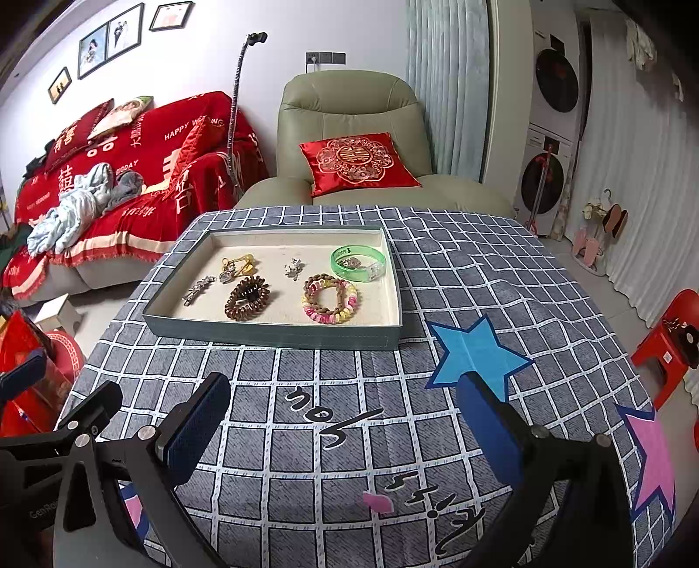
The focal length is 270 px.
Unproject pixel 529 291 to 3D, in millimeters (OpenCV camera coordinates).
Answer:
(281, -11, 333)

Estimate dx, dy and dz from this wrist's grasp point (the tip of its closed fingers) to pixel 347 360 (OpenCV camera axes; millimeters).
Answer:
(4, 23, 124)

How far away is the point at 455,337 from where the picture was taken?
0.272m

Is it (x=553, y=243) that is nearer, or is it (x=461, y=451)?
(x=461, y=451)

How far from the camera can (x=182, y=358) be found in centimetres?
24.8

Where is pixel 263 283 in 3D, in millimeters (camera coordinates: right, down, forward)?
(-93, -17, 306)

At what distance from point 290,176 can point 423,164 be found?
66.8 centimetres

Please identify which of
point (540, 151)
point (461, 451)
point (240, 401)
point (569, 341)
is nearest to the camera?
point (461, 451)

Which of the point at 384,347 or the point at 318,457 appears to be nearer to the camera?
the point at 318,457

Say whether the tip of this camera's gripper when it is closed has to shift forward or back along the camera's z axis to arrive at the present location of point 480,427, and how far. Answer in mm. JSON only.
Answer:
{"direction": "back", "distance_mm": 53}

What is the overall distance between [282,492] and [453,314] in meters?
0.258

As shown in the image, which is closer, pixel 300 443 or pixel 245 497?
pixel 245 497

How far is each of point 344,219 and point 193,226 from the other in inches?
12.44

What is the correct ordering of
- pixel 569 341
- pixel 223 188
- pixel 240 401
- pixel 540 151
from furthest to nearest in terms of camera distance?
1. pixel 540 151
2. pixel 223 188
3. pixel 569 341
4. pixel 240 401

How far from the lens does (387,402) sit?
217 millimetres

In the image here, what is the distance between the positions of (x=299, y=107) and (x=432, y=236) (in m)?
1.103

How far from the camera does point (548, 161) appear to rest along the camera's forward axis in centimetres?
107.1

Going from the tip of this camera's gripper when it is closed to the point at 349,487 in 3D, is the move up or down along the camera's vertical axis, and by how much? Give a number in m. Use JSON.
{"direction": "down", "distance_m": 0.101}

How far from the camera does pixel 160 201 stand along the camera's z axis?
91.5 centimetres

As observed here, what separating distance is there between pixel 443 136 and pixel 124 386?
59.68 inches

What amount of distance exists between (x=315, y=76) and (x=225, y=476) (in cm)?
153.5

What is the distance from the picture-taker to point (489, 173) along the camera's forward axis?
108.2 centimetres

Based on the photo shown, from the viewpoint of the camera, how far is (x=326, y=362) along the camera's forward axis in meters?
0.251

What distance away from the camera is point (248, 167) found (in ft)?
4.020

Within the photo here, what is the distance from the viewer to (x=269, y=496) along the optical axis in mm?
152

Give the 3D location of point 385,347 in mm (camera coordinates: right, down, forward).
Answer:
(42, 48, 256)

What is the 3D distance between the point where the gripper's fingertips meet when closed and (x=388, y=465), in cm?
10.6
